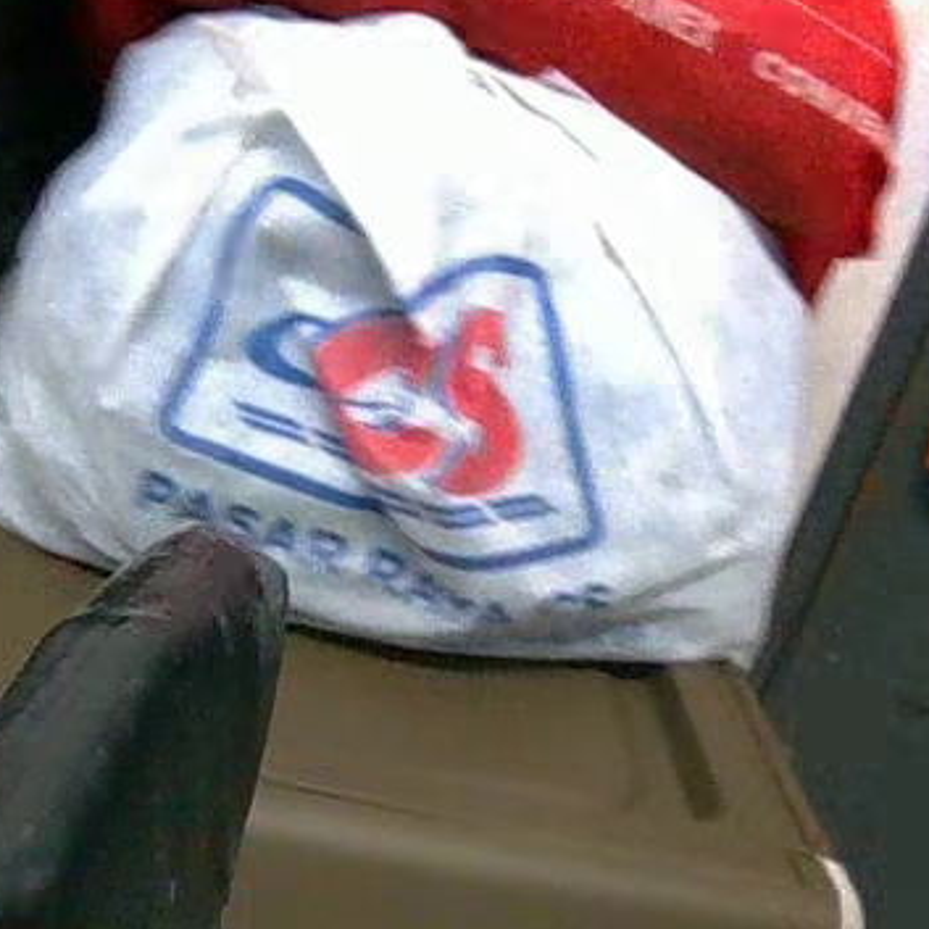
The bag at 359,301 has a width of 11.4 inches.
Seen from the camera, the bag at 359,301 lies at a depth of 13.7 inches.
